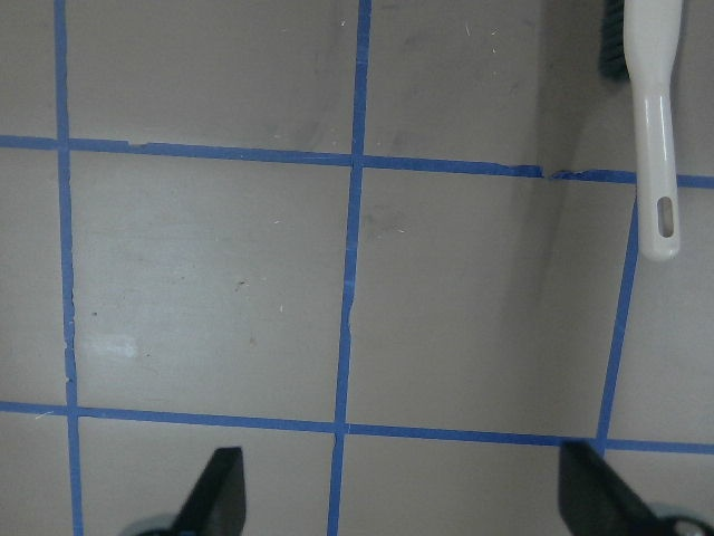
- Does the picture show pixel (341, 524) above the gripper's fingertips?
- No
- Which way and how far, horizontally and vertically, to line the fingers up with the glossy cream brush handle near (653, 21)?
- Right by 18.7 centimeters and up by 20.6 centimeters
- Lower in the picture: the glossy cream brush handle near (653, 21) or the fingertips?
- The fingertips
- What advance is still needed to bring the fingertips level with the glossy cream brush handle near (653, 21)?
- About 21.5 centimeters
